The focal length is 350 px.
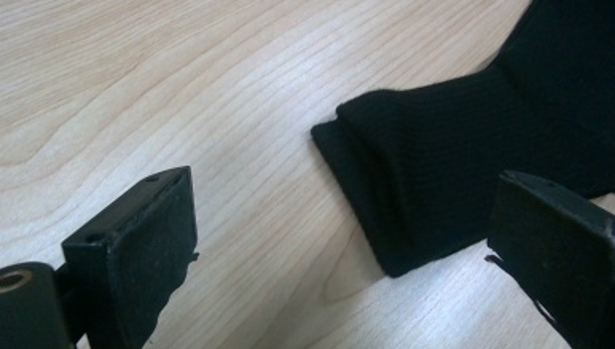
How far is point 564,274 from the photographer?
6.9 cm

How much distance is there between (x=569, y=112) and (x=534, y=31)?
56 millimetres

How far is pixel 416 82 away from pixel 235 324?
141 mm

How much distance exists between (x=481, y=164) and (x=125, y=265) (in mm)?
149

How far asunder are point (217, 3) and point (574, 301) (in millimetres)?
188

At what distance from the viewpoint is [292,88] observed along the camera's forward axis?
0.165 m

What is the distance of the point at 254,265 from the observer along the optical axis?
0.436ft

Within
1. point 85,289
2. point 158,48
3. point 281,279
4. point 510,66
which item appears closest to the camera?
point 85,289

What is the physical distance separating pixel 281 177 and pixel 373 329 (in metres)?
0.070

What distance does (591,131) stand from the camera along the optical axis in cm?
17.6

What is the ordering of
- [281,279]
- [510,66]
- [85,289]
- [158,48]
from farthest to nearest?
[510,66]
[158,48]
[281,279]
[85,289]

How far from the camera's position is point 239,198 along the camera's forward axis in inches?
5.58

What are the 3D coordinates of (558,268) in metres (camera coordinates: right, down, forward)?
(0.052, 0.020, 0.071)

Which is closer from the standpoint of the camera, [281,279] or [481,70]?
[281,279]

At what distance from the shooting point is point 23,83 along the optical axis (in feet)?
0.484

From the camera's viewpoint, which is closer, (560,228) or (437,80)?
(560,228)

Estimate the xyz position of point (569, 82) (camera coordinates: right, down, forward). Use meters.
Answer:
(0.146, -0.051, 0.189)

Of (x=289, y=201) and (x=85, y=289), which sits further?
(x=289, y=201)

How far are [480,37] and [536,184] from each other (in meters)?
0.147

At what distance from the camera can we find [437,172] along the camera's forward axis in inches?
6.00

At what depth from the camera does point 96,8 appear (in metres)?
0.167

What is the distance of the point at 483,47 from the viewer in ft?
0.638

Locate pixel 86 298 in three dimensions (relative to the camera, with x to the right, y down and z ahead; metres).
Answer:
(-0.040, 0.023, 0.063)
